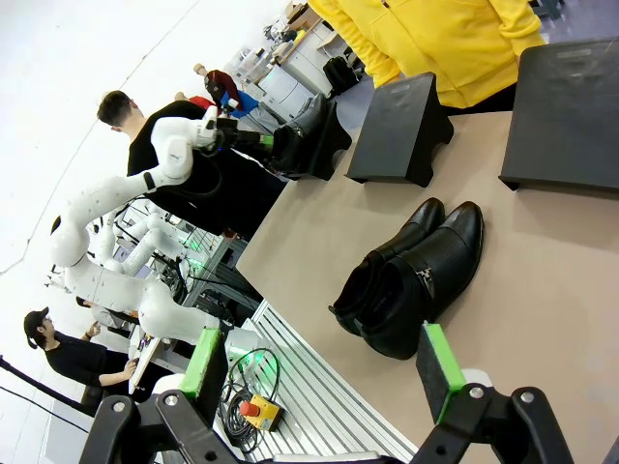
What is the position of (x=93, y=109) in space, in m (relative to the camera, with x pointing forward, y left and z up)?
(3.590, 2.708, 1.615)

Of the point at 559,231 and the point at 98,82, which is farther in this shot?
the point at 98,82

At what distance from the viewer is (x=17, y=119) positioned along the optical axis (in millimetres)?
3110

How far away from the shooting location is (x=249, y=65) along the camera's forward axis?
14.400 ft

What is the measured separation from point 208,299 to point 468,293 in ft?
7.660

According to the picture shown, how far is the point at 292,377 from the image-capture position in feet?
2.917

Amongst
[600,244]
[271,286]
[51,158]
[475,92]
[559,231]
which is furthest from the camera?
[51,158]

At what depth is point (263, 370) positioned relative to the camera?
1.000 m

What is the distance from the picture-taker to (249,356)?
1.055 metres

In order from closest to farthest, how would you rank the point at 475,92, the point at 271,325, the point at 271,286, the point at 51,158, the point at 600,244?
the point at 600,244 < the point at 475,92 < the point at 271,286 < the point at 271,325 < the point at 51,158

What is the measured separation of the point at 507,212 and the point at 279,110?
3903 millimetres

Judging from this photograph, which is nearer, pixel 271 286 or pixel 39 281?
pixel 271 286

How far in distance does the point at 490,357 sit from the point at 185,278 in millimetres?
2027

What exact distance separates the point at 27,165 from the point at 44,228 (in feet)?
2.766

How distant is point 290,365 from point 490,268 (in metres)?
0.636

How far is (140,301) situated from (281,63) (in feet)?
11.919

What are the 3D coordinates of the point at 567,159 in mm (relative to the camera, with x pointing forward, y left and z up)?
(360, -333, 102)

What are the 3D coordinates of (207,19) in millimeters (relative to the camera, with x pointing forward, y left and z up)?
(3889, 1364, 2911)

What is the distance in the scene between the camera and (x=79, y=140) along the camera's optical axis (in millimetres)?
3610

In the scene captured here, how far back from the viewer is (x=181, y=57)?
3.930m

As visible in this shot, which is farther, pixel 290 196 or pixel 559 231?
pixel 290 196

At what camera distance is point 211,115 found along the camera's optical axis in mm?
908

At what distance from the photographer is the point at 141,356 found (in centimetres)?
189.2
